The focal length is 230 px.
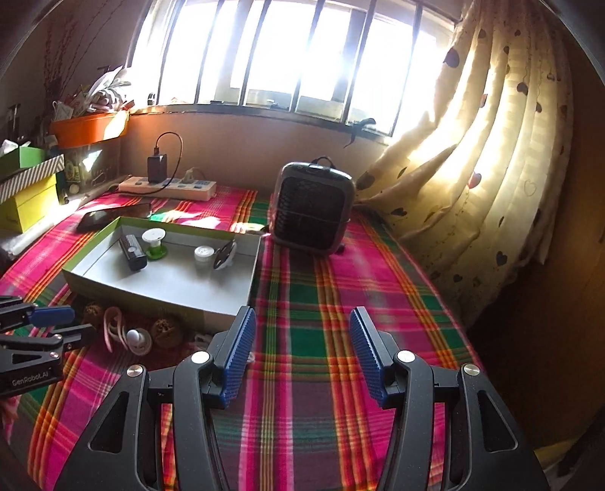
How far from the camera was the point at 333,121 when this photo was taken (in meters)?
0.534

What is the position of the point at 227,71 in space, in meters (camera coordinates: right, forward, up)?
(-0.208, 0.486, 0.518)

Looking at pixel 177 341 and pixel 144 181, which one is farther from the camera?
pixel 144 181

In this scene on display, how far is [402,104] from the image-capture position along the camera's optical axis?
49.7 centimetres

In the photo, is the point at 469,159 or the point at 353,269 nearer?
the point at 353,269

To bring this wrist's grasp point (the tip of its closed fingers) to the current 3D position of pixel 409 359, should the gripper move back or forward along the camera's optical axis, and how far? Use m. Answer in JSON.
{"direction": "back", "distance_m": 0.058}

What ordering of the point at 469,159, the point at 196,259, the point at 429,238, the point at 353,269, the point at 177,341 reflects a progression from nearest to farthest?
the point at 177,341
the point at 196,259
the point at 353,269
the point at 469,159
the point at 429,238

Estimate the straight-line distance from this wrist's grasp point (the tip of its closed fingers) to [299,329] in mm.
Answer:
118

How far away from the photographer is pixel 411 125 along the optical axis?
18.35 inches

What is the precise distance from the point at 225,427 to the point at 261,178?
0.578 meters

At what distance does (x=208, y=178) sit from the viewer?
597 mm

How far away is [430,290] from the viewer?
0.350 metres

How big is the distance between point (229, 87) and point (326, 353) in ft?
2.217

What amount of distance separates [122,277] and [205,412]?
0.873 ft

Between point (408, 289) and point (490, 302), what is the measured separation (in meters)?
0.586

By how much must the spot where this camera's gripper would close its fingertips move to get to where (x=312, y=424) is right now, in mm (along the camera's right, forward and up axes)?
(8, 23, -102)

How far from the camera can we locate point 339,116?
21.58 inches

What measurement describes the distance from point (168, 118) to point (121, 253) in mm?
471

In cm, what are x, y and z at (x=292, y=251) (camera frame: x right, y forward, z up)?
(-1.3, 36.6, 0.4)

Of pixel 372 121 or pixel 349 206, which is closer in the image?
pixel 349 206

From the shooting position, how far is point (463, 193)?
1.851 ft

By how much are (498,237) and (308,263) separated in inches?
26.13

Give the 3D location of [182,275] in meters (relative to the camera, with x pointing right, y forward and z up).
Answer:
(-0.147, 0.264, -0.028)

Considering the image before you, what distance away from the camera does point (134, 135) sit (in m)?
0.512

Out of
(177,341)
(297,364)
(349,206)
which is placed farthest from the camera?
(349,206)

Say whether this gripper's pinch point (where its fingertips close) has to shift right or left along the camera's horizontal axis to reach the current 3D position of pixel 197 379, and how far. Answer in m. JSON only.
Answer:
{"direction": "left", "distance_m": 0.035}

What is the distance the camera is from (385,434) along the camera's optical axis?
14.6 centimetres
